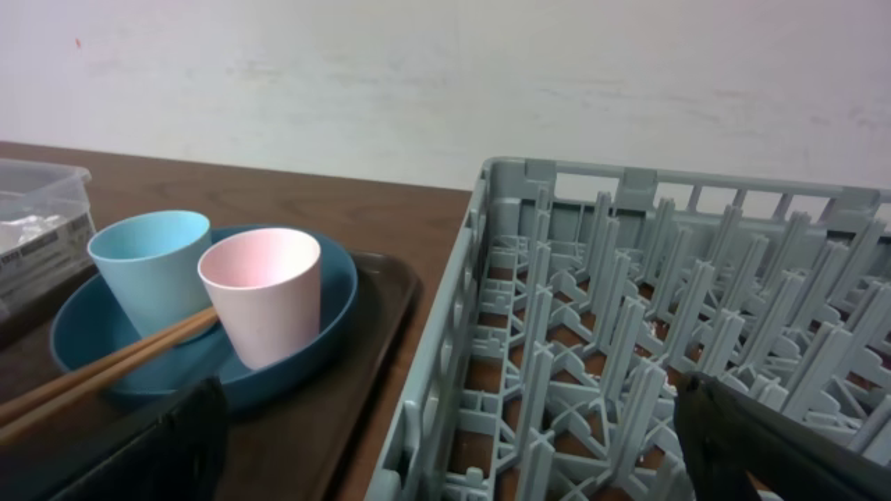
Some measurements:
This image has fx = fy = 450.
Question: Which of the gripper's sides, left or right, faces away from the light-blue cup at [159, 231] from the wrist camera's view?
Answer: Right

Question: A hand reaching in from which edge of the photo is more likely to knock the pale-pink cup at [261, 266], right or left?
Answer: Left

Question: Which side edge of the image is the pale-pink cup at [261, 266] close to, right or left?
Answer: Left

